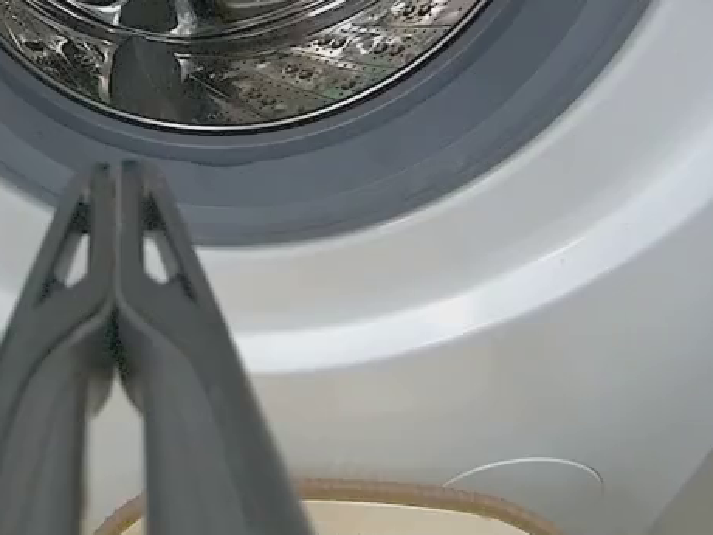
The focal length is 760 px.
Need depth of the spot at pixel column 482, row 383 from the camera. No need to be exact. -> 48 cm
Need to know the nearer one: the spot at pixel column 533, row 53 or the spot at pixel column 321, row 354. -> the spot at pixel column 533, row 53
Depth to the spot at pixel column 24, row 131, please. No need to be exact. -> 36 cm
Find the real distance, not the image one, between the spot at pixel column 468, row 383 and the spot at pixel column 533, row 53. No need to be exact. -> 19 cm
